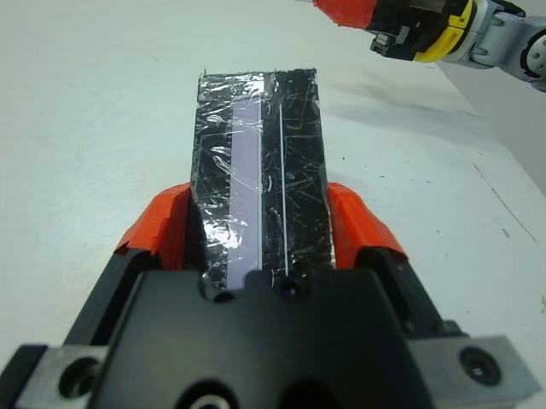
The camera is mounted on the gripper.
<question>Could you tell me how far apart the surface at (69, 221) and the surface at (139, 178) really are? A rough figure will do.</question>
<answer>approx 5 cm</answer>
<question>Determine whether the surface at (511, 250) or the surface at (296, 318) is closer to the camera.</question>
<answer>That's the surface at (296, 318).</answer>
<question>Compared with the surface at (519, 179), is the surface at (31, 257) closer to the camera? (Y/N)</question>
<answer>Y</answer>
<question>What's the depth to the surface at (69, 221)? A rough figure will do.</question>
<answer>Close to 14 cm.</answer>
